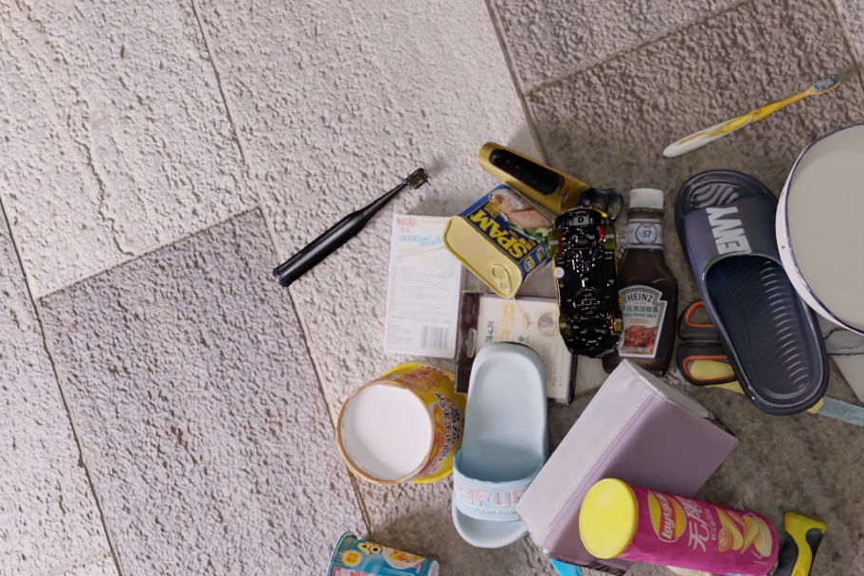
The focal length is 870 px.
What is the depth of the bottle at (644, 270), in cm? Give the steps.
Edge pixels: (663, 192), (636, 363)
True size parallel to the image plane ≈ 18.3 cm
Size in the image = √((663 − 636)² + (363 − 192)²) = 173 px
Distance from the camera = focal length × true size / size in the image = 870 × 18.3 / 173 = 92.0 cm
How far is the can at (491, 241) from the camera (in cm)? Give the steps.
Edge pixels: (451, 217), (520, 287)
True size parallel to the image plane ≈ 10.4 cm
Size in the image = √((520 − 451)² + (287 − 217)²) = 98 px
Distance from the camera = focal length × true size / size in the image = 870 × 10.4 / 98 = 92.3 cm
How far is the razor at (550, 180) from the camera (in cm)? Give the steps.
Edge pixels: (478, 159), (618, 215)
True size parallel to the image plane ≈ 16.1 cm
Size in the image = √((618 − 478)² + (215 − 159)²) = 151 px
Distance from the camera = focal length × true size / size in the image = 870 × 16.1 / 151 = 92.8 cm
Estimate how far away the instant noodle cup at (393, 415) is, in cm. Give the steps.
Edge pixels: (336, 422), (463, 422)
True size parallel to the image plane ≈ 13.7 cm
Size in the image = 463 − 336 = 127 px
Distance from the camera = focal length × true size / size in the image = 870 × 13.7 / 127 = 93.9 cm
